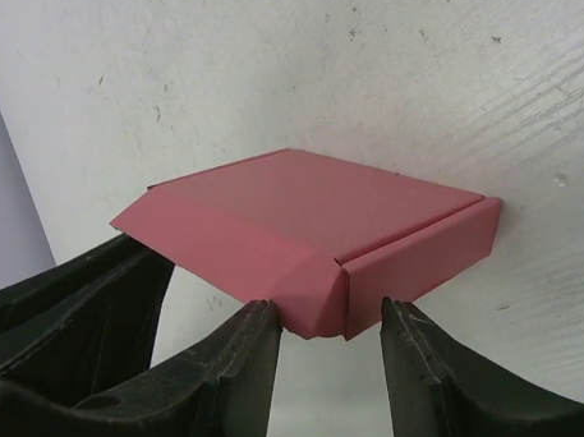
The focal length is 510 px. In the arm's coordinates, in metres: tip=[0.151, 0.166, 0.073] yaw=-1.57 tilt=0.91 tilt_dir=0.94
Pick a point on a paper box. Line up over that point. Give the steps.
Paper box: pixel (317, 234)
Where the gripper would land: (323, 289)
Offset right in the image ~ -0.010 m
Offset up in the image ~ 0.013 m
Image right, in the arm's axes = (cos(yaw), sin(yaw)) = (cos(-1.57), sin(-1.57)) = (0.001, -1.000)
Image up, in the arm's axes = (-sin(yaw), cos(yaw)) = (1.000, 0.001)
Move = offset right * image right + offset up * image up = -0.010 * (0.001, -1.000) + 0.013 * (1.000, 0.001) = (0.013, 0.010) m
Goal = tip + move = (0.151, 0.166) + (0.013, 0.010) = (0.164, 0.176) m
Distance to move = sqrt(0.013**2 + 0.010**2) = 0.016 m
Lined up before moving (within 0.02 m)? 0.016 < 0.02, so yes
